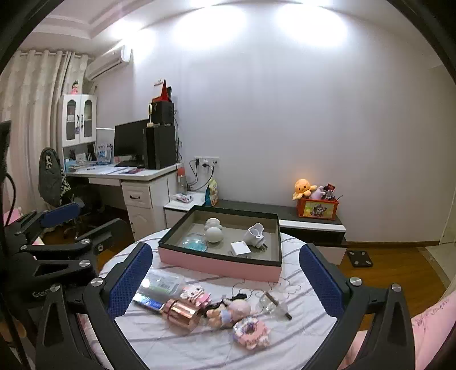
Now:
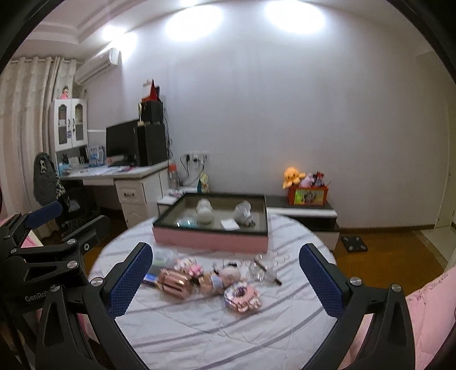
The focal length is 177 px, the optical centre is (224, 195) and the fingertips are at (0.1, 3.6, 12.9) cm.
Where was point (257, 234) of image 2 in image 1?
[269, 262]
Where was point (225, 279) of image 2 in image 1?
[235, 314]
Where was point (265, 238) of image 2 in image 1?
[277, 268]
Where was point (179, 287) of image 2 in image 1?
[186, 319]
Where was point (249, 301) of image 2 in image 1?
[259, 338]
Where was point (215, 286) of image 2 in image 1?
[224, 321]
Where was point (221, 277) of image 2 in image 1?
[230, 310]
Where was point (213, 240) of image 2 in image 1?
[222, 266]
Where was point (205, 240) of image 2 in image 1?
[214, 265]
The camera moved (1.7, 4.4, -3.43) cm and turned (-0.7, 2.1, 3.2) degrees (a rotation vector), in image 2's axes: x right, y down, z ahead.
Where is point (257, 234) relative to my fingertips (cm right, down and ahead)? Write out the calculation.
In image 1: (269, 262)
Lens distortion: too large to triangulate
Depth ≈ 35.3 cm
Right of the camera ≈ 6.8 cm
Down from the camera ≈ 8.0 cm
From the fingertips = (right, down, depth) - fingertips = (6.8, 8.0, 35.3) - (0.1, 3.6, 12.9) = (6.7, 4.4, 22.4) cm
Between the fingers? no
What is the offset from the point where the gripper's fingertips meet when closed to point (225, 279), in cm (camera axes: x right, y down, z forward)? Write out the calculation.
In image 1: (235, 314)
Lens distortion: too large to triangulate
Depth ≈ 27.0 cm
Right of the camera ≈ 0.3 cm
Down from the camera ≈ 14.2 cm
From the fingertips = (right, down, depth) - fingertips = (0.3, 14.2, 27.0) - (0.1, 3.6, 12.9) = (0.2, 10.6, 14.1) cm
Between the fingers? no
